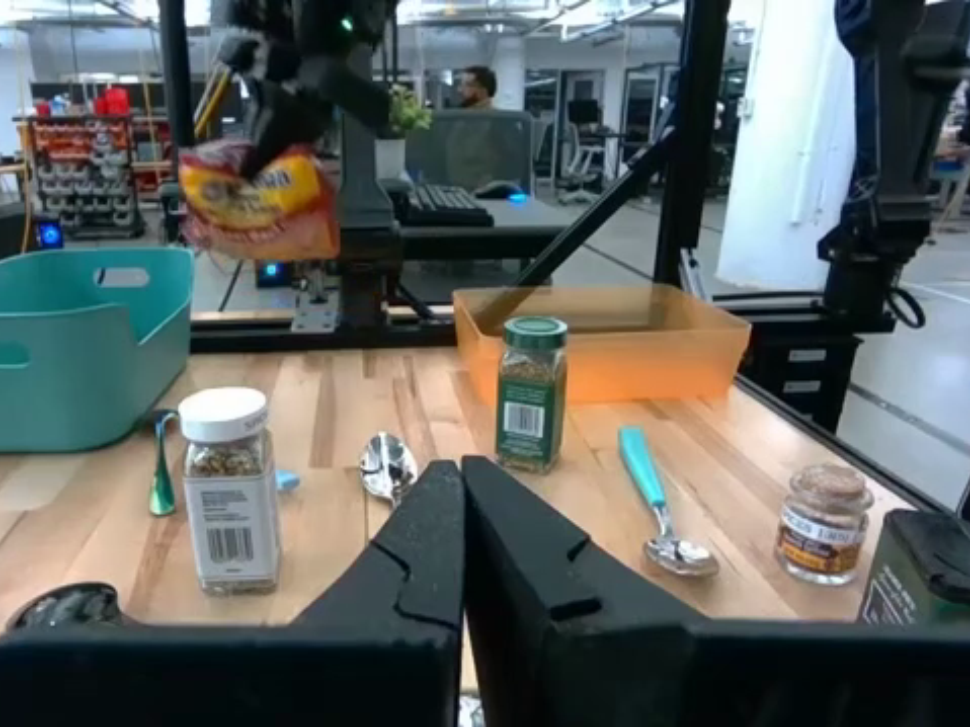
Prompt: Someone behind the camera is looking at the spice jar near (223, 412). Which way should they turn their head to see the teal handle, left or right?
Response: right

Prompt: Sweeping left in the camera image, does the gripper travel toward or away from the spice jar?
Response: toward

Prompt: With 12 o'clock as straight ahead, which is closer to the direction of the teal handle for a viewer at the camera looking where it looks: 3 o'clock or 9 o'clock?
Response: 3 o'clock

